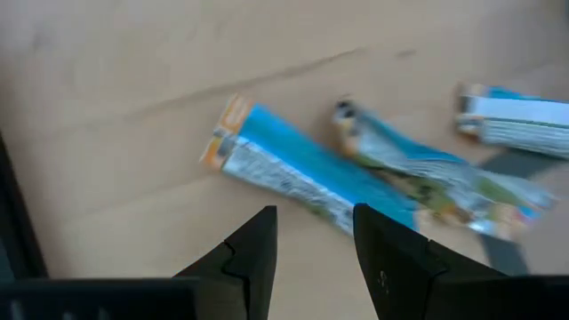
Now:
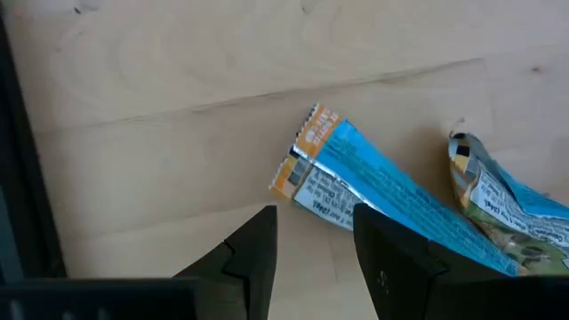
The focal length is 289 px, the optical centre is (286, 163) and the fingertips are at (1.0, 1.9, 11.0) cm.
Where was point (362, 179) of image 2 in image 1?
[275, 146]
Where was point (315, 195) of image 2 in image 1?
[239, 163]
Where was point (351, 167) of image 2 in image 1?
[265, 137]
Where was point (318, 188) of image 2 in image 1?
[242, 157]
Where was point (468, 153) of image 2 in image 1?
[354, 115]
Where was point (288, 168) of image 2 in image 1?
[215, 145]
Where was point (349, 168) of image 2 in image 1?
[264, 138]
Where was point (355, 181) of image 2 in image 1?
[270, 148]
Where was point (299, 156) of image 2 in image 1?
[222, 136]
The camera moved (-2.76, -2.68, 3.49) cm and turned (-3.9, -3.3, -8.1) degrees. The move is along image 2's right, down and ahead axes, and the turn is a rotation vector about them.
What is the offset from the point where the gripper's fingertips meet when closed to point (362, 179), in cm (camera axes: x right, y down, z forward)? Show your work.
Match in image 1: (275, 146)
Lens distortion: small
Corrected for the turn = (275, 146) rotated by (3.9, 3.3, 8.1) degrees = (296, 126)
Parallax in x = 296 - 362 = -66 px
Pixels from centre = 296 - 286 = 10 px
Depth = (focal length * move right - pixels from centre * move ahead) / parallax = (289 * (-2.76) - 10 * 3.49) / (-66) = (-797.64 - 34.9) / (-66) = -832.54 / (-66) = 12.6 cm
Right of the camera = (x - centre x) * depth / focal length = (362 - 286) * 12.6 / 289 = 3.3 cm
Down from the camera = (y - centre y) * depth / focal length = (179 - 163) * 12.6 / 289 = 0.7 cm
From the fingertips = (right, down, depth) - fingertips = (3.3, 0.7, 12.6) - (1.0, 1.9, 11.0) = (2.3, -1.2, 1.6) cm
Would the fingertips close on that exact spot? no
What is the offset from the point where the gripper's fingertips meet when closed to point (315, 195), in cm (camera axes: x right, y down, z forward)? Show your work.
Match in image 1: (239, 163)
Lens distortion: small
Corrected for the turn = (239, 163) rotated by (3.9, 3.3, 8.1) degrees = (258, 138)
Parallax in x = 258 - 315 = -57 px
Pixels from centre = 258 - 286 = -28 px
Depth = (focal length * move right - pixels from centre * move ahead) / parallax = (289 * (-2.76) - (-28) * 3.49) / (-57) = (-797.64 - (-97.72)) / (-57) = -699.92 / (-57) = 12.3 cm
Right of the camera = (x - centre x) * depth / focal length = (315 - 286) * 12.3 / 289 = 1.2 cm
Down from the camera = (y - centre y) * depth / focal length = (195 - 163) * 12.3 / 289 = 1.4 cm
From the fingertips = (right, down, depth) - fingertips = (1.2, 1.4, 12.3) - (1.0, 1.9, 11.0) = (0.2, -0.5, 1.3) cm
Would the fingertips close on that exact spot? maybe
